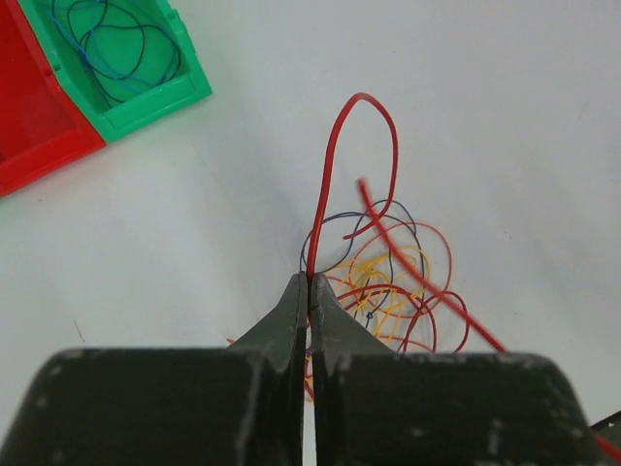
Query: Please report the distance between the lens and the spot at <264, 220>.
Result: Estimated at 40.6 cm.
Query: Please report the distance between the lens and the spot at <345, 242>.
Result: Estimated at 40.6 cm.
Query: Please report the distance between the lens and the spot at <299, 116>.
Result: Estimated at 42.0 cm.
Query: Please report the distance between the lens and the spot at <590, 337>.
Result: Estimated at 40.4 cm.
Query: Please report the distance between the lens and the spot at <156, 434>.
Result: Estimated at 3.0 cm.
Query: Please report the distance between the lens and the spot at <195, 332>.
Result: Estimated at 39.1 cm.
